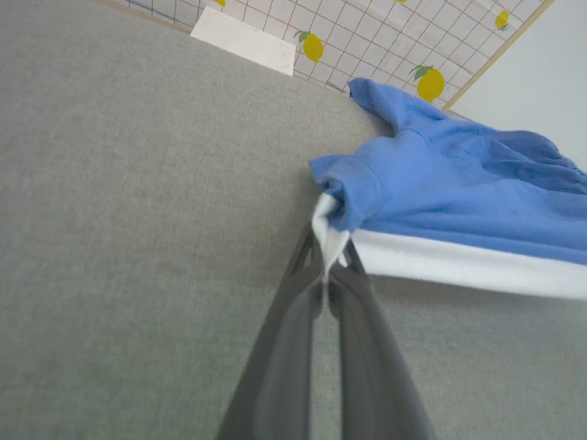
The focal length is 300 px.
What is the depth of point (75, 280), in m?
0.137
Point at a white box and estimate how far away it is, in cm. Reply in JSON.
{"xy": [242, 40], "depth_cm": 67.2}
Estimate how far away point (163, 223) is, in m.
0.167
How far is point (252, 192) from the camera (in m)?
0.200
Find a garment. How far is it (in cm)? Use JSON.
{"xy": [474, 196], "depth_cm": 23.4}
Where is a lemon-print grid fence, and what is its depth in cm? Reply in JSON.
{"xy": [351, 36], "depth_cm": 72.2}
